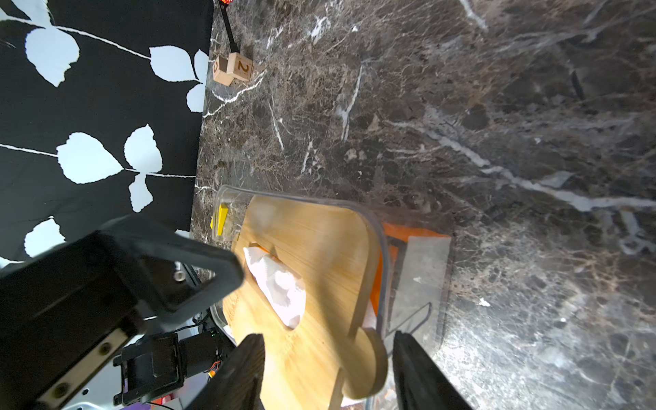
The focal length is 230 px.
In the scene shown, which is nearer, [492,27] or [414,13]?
[492,27]

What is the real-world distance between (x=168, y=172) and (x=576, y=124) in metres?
0.715

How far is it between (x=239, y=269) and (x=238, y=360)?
39 millimetres

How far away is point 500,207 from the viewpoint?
0.500 ft

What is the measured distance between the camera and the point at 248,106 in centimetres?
40.0

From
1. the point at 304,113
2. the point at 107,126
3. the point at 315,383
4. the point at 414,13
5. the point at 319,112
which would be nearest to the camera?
the point at 315,383

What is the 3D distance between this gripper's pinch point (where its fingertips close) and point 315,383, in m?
0.026

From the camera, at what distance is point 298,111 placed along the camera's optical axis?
30.3cm

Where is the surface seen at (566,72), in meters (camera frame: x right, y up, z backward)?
(0.139, 0.075, -0.132)

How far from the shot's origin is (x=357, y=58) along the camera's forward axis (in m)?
0.237

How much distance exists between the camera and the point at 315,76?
281mm

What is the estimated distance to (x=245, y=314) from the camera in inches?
6.84

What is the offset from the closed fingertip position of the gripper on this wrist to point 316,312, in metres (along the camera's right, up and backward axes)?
(-0.005, 0.004, -0.018)

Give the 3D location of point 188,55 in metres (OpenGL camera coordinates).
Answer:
(-0.330, 0.351, -0.556)

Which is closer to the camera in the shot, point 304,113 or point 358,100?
point 358,100

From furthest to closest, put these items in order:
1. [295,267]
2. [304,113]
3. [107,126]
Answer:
[107,126] → [304,113] → [295,267]

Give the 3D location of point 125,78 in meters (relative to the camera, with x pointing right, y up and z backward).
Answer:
(-0.429, 0.266, -0.494)

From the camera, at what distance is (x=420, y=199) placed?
0.621 ft

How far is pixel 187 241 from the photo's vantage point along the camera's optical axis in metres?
0.112

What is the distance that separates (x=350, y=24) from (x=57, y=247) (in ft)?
0.942

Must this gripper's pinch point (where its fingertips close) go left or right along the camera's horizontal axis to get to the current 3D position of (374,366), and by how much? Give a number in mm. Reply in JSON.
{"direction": "right", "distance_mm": 18}

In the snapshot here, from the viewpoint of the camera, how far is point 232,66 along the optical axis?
14.87 inches

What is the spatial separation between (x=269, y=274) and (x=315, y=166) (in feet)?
0.524

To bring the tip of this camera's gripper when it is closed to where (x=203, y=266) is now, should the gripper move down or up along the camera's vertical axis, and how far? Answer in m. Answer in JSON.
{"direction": "up", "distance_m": 0.026}

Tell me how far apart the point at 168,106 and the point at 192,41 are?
0.157m

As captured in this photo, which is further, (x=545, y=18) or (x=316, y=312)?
(x=545, y=18)

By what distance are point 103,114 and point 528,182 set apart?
71.0 cm
